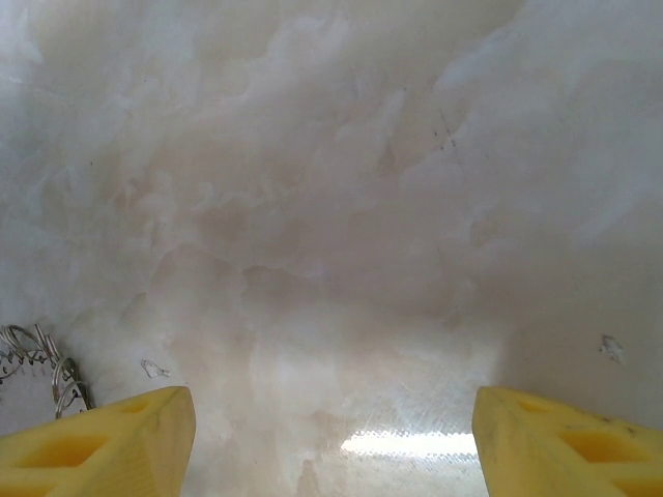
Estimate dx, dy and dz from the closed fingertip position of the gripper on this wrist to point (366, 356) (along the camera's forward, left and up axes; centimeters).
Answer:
(2.2, -0.9, 0.6)

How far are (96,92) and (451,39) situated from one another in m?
0.139

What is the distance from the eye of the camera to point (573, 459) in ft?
0.200

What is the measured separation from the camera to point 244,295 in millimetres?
135

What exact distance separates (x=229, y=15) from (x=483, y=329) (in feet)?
0.390

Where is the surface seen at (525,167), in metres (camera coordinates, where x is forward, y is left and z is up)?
(0.091, -0.044, 0.019)

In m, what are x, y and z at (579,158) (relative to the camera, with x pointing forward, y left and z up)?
(0.086, -0.053, 0.020)

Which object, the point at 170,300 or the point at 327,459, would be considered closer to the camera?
the point at 327,459

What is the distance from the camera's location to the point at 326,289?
0.120 metres

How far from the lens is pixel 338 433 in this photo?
0.123 metres

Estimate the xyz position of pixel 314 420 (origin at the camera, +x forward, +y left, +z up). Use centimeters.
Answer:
(12.7, 0.5, -5.2)

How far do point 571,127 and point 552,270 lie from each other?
31mm

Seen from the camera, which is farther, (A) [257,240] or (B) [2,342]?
(B) [2,342]

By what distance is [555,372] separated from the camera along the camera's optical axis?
93 mm

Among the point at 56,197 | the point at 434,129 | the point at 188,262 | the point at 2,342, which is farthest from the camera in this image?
the point at 2,342

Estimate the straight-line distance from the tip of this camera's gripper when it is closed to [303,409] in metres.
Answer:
0.039

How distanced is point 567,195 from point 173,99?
126 mm

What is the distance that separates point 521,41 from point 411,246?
0.053 metres

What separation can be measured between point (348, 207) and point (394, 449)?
69 millimetres

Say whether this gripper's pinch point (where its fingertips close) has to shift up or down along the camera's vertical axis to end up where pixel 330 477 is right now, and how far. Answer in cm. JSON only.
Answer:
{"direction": "down", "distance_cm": 3.5}

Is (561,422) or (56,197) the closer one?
(561,422)

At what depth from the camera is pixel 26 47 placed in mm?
180

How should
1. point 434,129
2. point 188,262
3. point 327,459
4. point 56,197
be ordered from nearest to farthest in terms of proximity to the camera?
point 434,129, point 327,459, point 188,262, point 56,197

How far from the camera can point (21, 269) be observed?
0.204 metres

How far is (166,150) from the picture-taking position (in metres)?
0.145

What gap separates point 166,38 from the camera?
140mm

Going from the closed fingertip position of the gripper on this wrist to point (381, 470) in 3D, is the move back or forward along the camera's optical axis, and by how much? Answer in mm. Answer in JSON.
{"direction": "forward", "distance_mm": 24}
